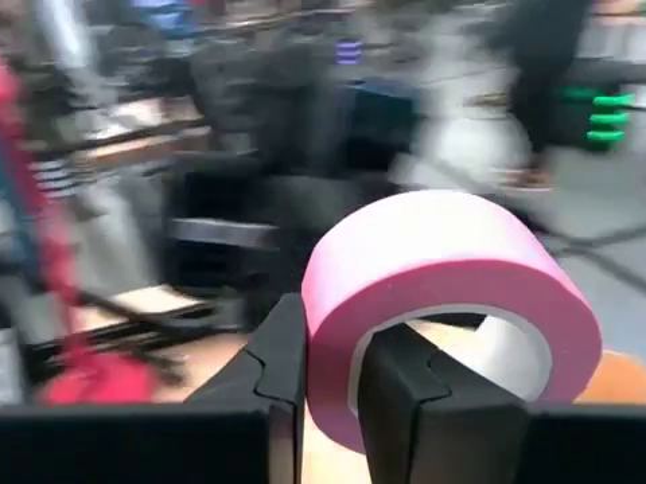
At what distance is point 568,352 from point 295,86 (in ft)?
0.672

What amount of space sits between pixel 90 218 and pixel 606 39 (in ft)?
11.738

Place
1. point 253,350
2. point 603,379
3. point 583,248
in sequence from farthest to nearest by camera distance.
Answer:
point 583,248, point 603,379, point 253,350

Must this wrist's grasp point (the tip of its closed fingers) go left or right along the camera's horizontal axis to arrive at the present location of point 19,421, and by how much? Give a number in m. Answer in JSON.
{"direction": "left", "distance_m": 0.025}

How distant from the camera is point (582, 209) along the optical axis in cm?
255.8

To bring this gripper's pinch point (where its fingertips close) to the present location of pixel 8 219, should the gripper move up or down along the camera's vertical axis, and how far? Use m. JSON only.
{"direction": "up", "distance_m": 0.049}

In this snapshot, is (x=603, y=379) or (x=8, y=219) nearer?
(x=603, y=379)

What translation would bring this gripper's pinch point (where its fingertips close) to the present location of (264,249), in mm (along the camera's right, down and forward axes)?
(-27, -15, 77)

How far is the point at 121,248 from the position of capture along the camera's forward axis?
2464 millimetres

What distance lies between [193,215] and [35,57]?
2.828 m

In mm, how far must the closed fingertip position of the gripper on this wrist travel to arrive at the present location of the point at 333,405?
23

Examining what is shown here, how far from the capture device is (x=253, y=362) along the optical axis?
69mm

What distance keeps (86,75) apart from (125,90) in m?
0.331

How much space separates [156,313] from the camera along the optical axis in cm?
67.6

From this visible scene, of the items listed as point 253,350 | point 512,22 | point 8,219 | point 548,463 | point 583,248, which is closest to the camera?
point 548,463

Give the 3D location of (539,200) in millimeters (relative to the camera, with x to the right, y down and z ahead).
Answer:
(1275, -244, 2692)

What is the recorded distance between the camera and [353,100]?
210mm

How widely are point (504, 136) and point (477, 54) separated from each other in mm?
1694

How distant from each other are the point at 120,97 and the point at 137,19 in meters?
0.845

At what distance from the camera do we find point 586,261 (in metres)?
2.143

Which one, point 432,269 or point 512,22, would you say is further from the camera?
point 512,22

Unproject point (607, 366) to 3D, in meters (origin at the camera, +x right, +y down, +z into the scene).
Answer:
(0.309, 0.136, 0.500)

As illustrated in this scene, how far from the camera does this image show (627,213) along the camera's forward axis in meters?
2.477

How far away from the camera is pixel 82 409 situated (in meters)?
0.034

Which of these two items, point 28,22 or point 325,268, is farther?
point 28,22

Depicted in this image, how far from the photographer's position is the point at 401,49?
15.979ft

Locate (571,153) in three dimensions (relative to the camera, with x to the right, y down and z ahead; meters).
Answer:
(1.763, -0.630, 3.245)
